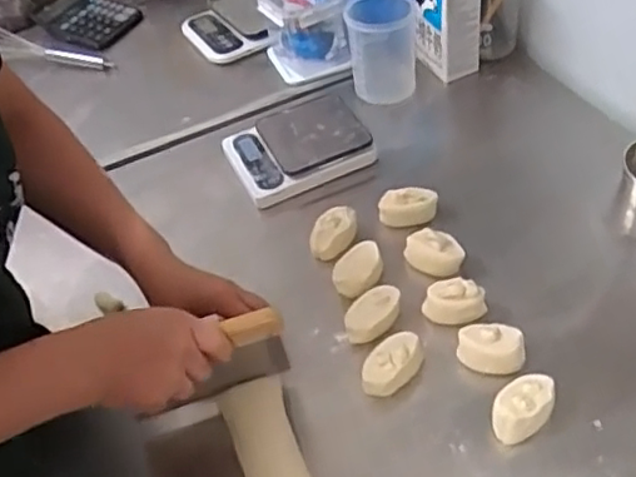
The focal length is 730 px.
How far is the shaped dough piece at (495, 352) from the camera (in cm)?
72.4
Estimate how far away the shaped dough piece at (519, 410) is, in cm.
67.3
